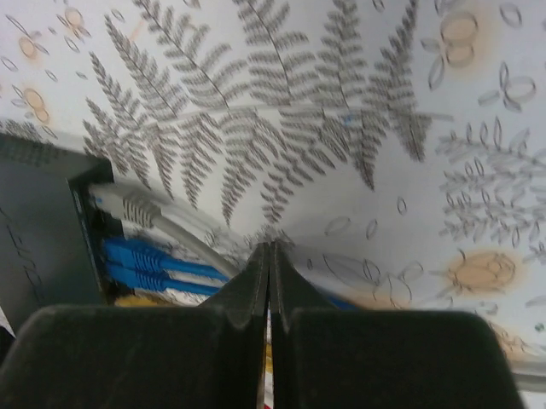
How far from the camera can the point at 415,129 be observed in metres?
0.108

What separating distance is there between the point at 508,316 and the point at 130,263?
0.554 ft

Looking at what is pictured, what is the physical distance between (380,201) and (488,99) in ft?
0.151

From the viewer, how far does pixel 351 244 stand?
0.137 meters

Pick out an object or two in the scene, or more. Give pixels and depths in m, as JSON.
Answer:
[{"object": "grey plug", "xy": [129, 207], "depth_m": 0.151}]

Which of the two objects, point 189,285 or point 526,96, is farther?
point 189,285

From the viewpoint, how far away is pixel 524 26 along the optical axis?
8.7cm

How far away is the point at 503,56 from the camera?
9.1 centimetres

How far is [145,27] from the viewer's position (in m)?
0.123

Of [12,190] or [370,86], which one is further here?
[12,190]

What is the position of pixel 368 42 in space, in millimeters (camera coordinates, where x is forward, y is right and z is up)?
(101, 29, 50)

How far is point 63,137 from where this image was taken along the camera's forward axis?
16.6 cm

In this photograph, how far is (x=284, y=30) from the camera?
0.352 feet

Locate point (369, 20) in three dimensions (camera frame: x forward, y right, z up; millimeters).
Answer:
(98, 28, 56)

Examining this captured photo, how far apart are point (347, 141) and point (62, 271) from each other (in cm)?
16.2

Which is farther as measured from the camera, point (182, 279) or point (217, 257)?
point (182, 279)

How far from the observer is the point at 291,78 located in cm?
11.4
